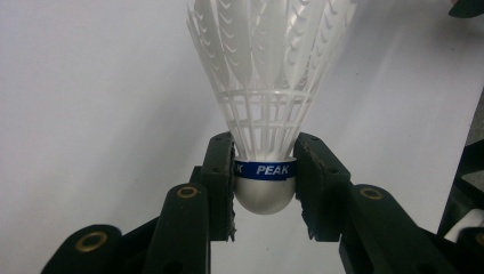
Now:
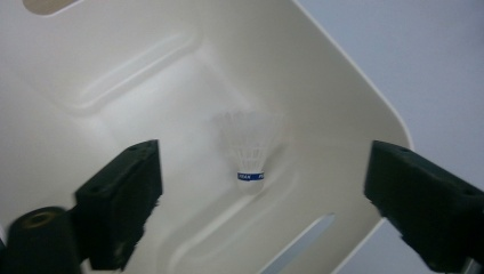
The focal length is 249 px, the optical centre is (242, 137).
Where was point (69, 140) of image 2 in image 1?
out of view
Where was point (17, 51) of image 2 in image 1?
out of view
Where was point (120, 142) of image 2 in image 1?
out of view
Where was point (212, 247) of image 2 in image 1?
out of view
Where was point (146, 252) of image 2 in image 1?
out of view
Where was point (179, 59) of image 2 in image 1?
out of view
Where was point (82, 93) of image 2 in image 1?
out of view
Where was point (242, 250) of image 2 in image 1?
out of view
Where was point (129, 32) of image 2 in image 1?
out of view
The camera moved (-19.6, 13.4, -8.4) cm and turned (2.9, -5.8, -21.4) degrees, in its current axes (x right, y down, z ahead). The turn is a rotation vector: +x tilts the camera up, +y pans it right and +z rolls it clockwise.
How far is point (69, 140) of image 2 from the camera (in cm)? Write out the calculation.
Same point in image 1: out of view, so can't triangulate
Estimated depth: about 24.3 cm
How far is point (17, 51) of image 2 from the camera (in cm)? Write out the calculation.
Same point in image 1: out of view, so can't triangulate
Estimated depth: about 20.0 cm
